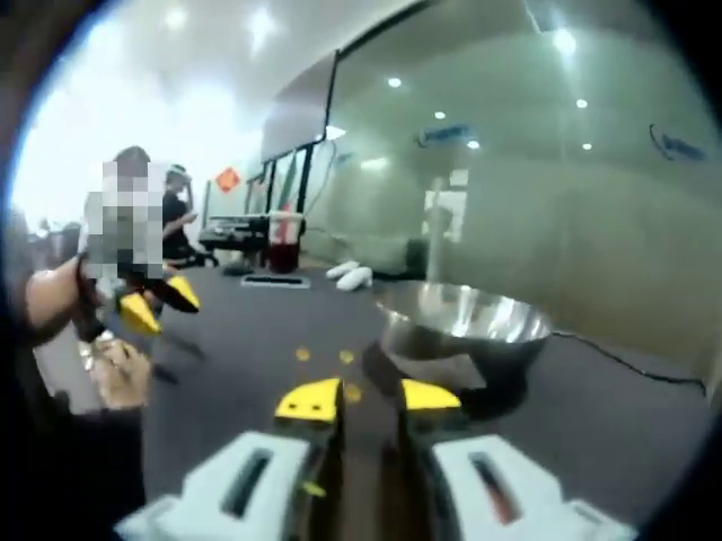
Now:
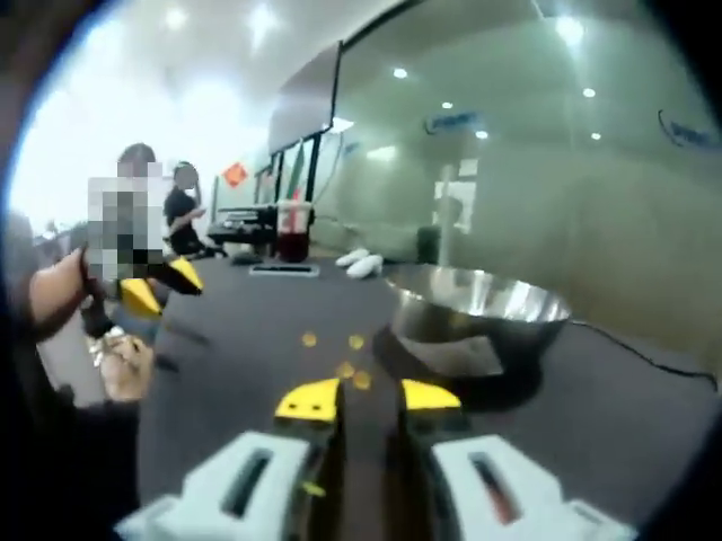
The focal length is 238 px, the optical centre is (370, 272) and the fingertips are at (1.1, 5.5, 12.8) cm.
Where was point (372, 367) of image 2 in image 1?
[362, 382]
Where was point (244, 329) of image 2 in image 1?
[238, 341]
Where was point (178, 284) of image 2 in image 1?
[176, 302]
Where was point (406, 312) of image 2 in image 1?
[394, 331]
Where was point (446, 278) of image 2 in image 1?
[433, 295]
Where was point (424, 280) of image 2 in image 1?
[412, 297]
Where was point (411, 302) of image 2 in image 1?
[398, 323]
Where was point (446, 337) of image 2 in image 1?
[433, 354]
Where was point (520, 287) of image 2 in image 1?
[505, 303]
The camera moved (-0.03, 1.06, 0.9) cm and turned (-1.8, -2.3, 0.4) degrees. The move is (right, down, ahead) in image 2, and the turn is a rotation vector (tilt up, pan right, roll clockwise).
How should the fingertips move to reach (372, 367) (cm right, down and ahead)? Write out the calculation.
In image 1: (362, 382)
Lens distortion: small
With the camera's turn undone = (362, 382) rotated by (1.8, 2.3, -0.4) degrees = (372, 373)
Shift in y = 373 − 367 = 6 px, too small to triangulate
Estimated depth ≈ 22.0 cm
Right of the camera ≈ 0.2 cm
Down from the camera ≈ 9.3 cm
From the fingertips = (right, down, depth) − fingertips = (0.2, 9.3, 22.0) − (1.1, 5.5, 12.8) = (-0.9, 3.8, 9.2) cm
Between the fingers? no
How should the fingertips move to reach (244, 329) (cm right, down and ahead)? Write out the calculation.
In image 1: (238, 341)
Lens distortion: too large to triangulate
Estimated depth ≈ 25.3 cm
Right of the camera ≈ -15.4 cm
Down from the camera ≈ 6.9 cm
From the fingertips = (right, down, depth) − fingertips = (-15.4, 6.9, 25.3) − (1.1, 5.5, 12.8) = (-16.5, 1.4, 12.5) cm
Between the fingers? no
